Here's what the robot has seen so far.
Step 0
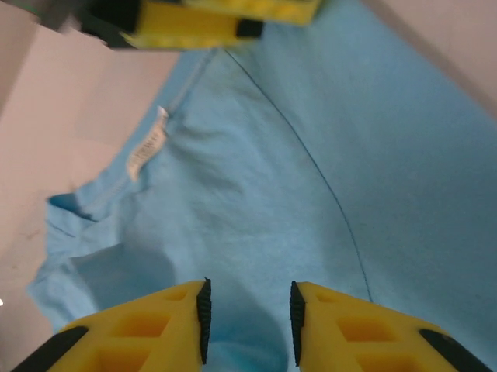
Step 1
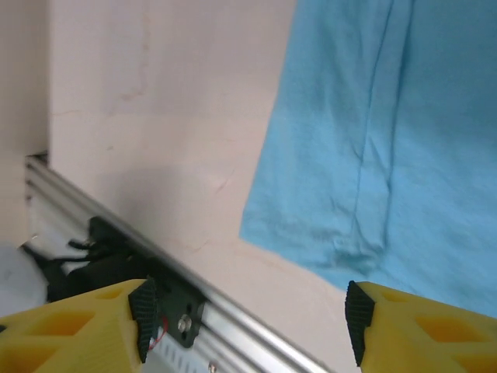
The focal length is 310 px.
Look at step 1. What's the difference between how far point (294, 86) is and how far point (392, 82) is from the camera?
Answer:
Around 35 millimetres.
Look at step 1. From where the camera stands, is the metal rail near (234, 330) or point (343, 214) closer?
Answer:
Point (343, 214).
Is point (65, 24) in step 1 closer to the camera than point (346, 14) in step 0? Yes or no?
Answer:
No.
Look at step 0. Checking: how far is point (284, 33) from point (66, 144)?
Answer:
Around 199 millimetres.
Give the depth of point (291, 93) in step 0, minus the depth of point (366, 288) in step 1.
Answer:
54 millimetres.
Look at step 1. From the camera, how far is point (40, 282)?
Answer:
Around 251 millimetres.
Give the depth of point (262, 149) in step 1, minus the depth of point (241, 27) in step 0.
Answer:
95 millimetres.
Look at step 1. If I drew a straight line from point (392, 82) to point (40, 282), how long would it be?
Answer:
Around 300 millimetres.
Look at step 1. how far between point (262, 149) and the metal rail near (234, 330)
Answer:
Around 170 millimetres.
